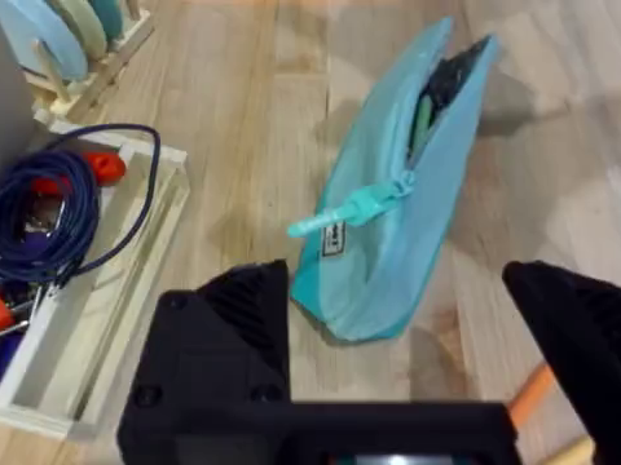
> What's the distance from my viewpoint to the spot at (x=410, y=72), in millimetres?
Approx. 288 millimetres
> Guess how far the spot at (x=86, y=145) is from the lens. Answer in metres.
Approx. 0.308 metres
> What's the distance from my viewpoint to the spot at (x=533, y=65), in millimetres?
Approx. 440 millimetres
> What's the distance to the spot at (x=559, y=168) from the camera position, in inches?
Approx. 15.2 inches
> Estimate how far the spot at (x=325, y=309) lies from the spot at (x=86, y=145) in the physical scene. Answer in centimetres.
Approx. 19.1 centimetres
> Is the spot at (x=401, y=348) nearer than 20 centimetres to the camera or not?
No
